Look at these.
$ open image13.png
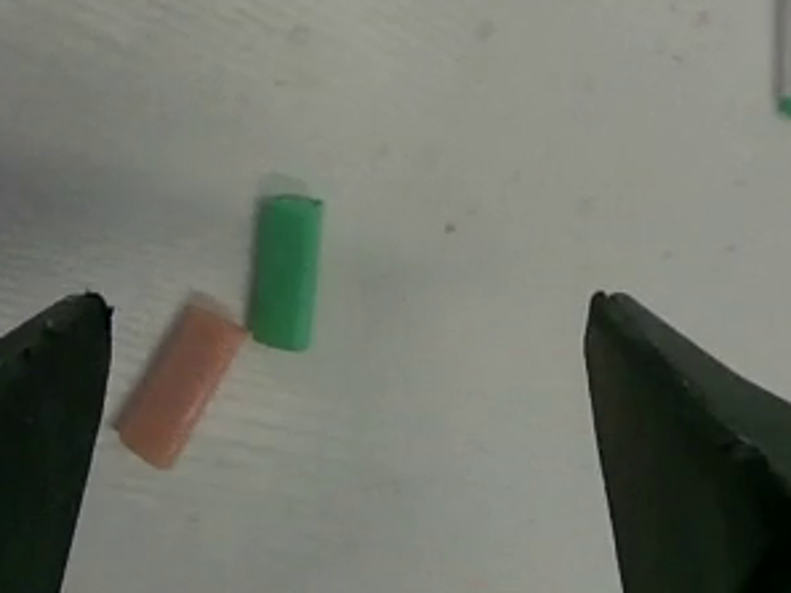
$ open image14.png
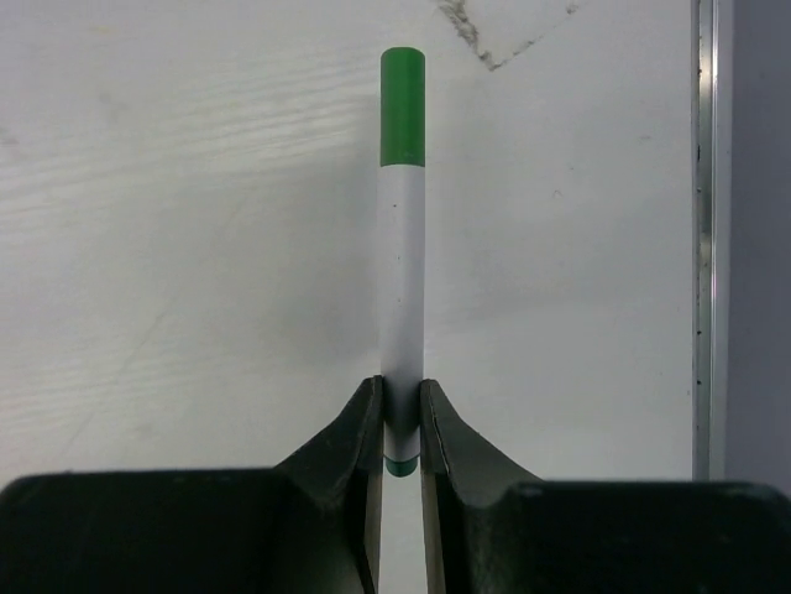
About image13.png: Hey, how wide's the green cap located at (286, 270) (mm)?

Around 13 mm, I'd say.

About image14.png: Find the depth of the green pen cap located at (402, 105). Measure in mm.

Its depth is about 127 mm.

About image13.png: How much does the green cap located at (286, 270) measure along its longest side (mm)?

I'd guess 32 mm.

